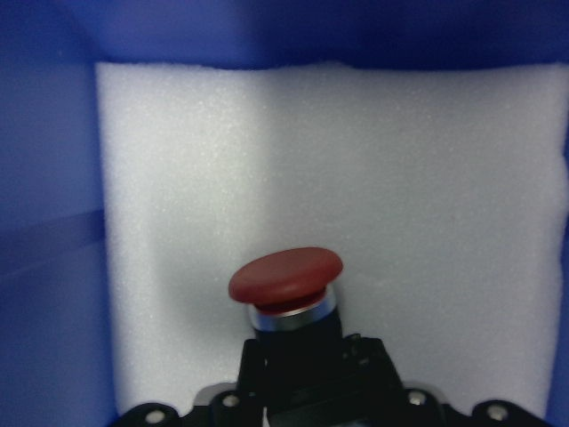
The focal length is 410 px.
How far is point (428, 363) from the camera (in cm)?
17.7
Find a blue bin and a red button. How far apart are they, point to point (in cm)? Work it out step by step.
Blue bin: at (56, 366), depth ~ 14.9 cm
Red button: at (281, 279), depth ~ 14.9 cm
Offset in the image plane ~ 8.8 cm
Depth offset = 14.9 - 14.9 = 0.0 cm
Distance = sqrt(offset in the image plane**2 + depth offset**2) = sqrt(8.8**2 + 0.0**2) = 8.8 cm
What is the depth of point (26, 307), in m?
0.14
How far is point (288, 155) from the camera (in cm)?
16.6
